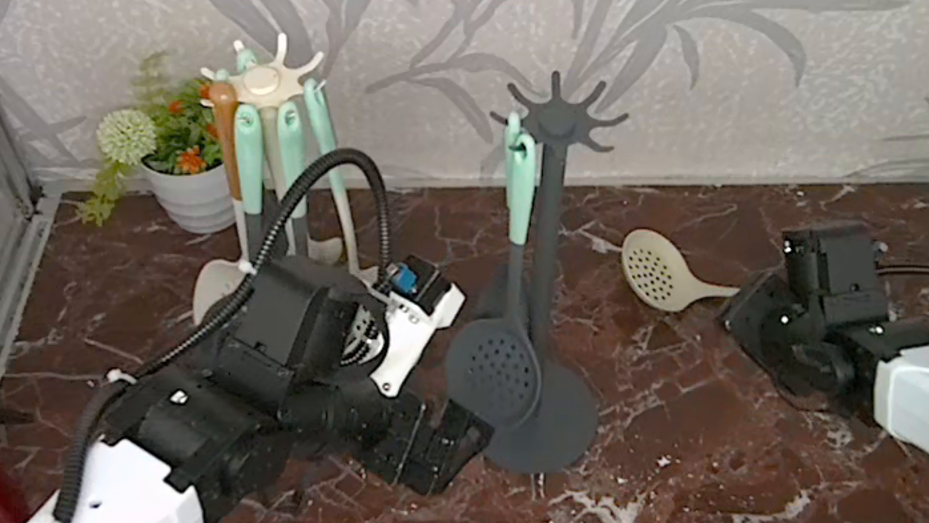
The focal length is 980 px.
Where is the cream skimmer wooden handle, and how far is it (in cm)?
(225, 95), 72.7 cm
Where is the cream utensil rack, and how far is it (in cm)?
(272, 84), 74.3 cm
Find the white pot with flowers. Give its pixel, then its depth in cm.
(179, 161), 109.7 cm
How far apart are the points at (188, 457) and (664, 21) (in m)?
0.791
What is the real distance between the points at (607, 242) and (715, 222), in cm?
14.0
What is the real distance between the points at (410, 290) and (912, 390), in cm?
33.1
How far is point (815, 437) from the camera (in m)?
1.011
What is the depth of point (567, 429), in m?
1.019
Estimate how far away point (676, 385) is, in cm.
105.0
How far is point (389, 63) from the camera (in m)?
1.135
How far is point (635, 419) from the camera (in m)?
1.018
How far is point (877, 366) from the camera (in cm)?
65.3
